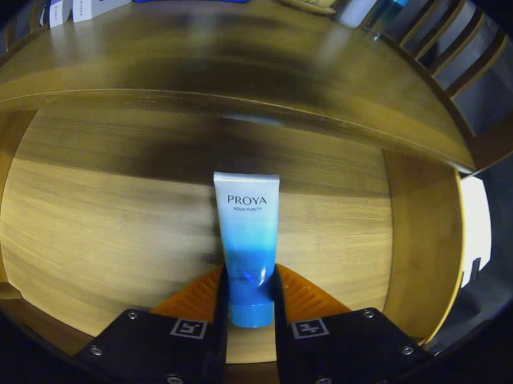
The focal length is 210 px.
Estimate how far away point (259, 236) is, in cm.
11.9
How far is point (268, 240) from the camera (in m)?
0.121
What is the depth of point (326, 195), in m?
0.214
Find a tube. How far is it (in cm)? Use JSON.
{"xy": [247, 242], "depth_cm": 11.9}
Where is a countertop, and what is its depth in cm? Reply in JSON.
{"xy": [217, 62], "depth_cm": 9.2}
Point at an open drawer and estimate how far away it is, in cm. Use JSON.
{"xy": [88, 223], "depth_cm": 15.3}
